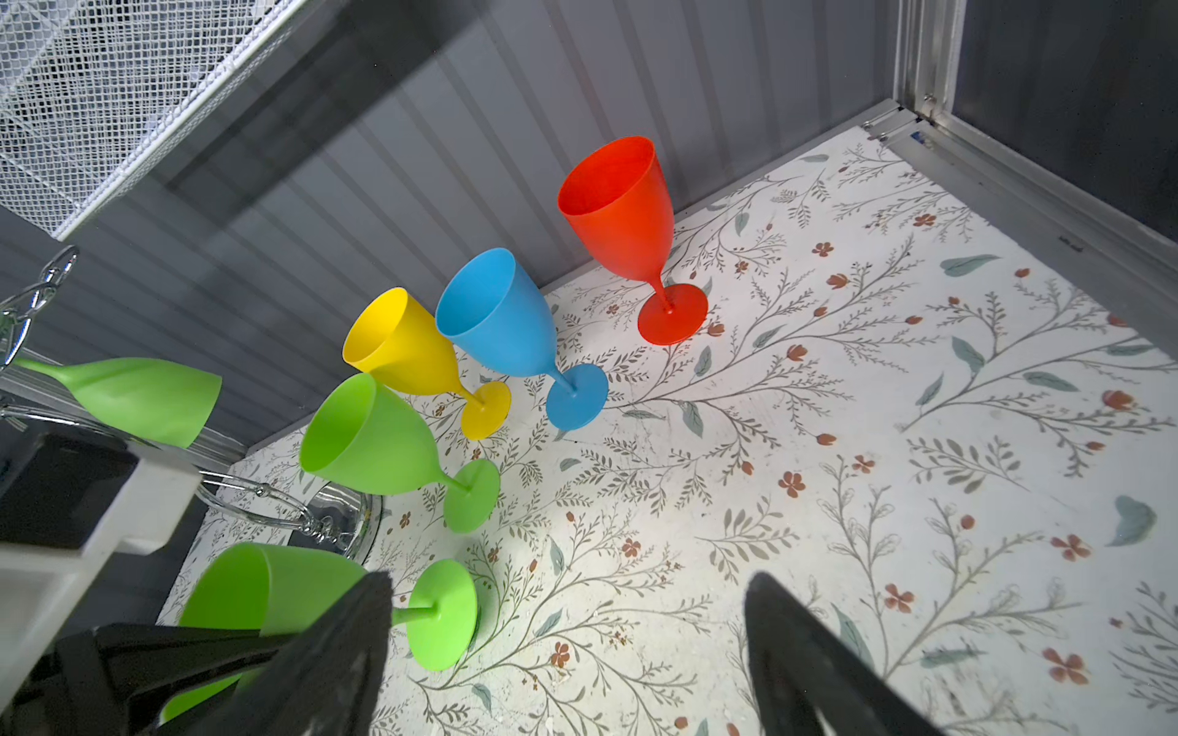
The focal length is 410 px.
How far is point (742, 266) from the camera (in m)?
0.422
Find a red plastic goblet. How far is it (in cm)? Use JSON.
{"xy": [627, 238], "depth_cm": 31.8}
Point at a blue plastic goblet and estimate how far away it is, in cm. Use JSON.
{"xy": [492, 318], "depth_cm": 30.2}
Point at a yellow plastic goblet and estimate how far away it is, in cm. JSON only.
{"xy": [394, 346], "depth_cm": 36.8}
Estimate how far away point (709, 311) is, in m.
0.412
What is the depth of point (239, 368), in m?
0.683
